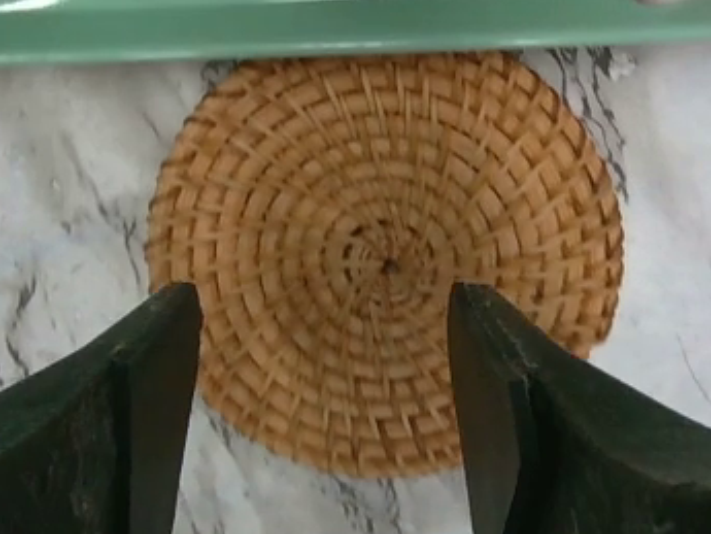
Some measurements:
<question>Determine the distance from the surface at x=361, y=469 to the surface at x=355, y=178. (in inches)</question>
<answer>roughly 2.7 in</answer>
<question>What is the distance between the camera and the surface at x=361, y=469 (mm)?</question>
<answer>I'd estimate 197 mm.</answer>
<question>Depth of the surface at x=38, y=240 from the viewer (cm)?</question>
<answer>Around 18.9 cm.</answer>
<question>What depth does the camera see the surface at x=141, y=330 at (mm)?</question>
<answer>I'd say 117 mm.</answer>
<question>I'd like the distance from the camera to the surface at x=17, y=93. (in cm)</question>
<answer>The surface at x=17, y=93 sits about 18.0 cm away.</answer>
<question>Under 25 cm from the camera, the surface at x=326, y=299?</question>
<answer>Yes.</answer>
